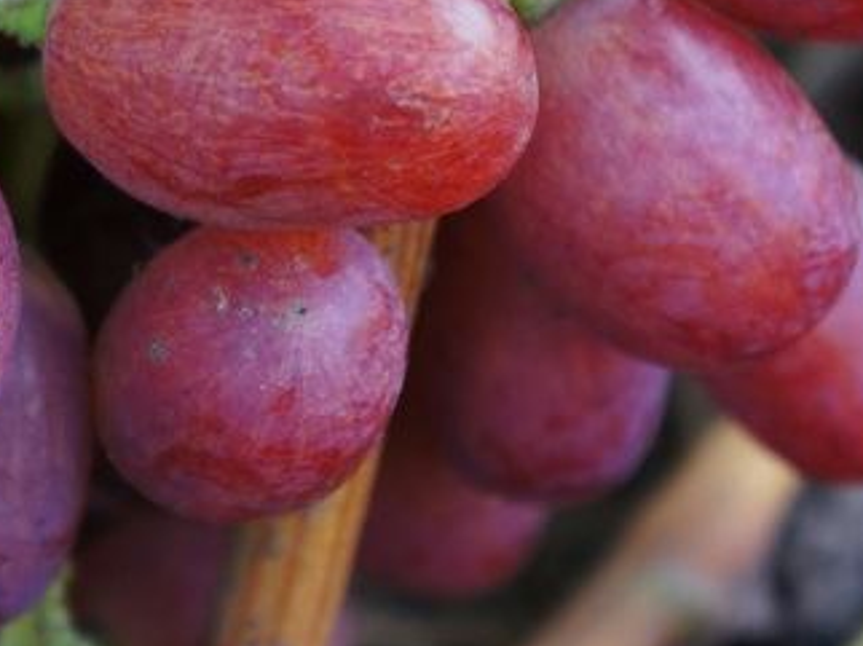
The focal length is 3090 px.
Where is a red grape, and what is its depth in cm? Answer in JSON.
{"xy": [288, 65], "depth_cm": 19.6}
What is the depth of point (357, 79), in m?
0.196
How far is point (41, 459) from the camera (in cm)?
22.5
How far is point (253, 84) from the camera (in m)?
0.197
